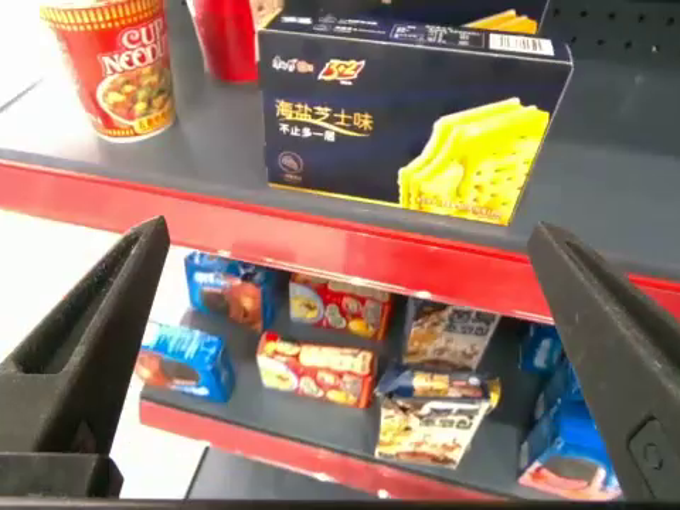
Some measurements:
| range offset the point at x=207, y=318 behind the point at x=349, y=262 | 38 centimeters |
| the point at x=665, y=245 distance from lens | 27 centimeters |
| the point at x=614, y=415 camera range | 9 centimeters |
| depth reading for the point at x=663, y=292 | 27 centimeters |
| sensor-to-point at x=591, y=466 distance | 49 centimeters |
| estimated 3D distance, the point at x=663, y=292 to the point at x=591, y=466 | 31 centimeters |
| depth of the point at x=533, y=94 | 24 centimeters |
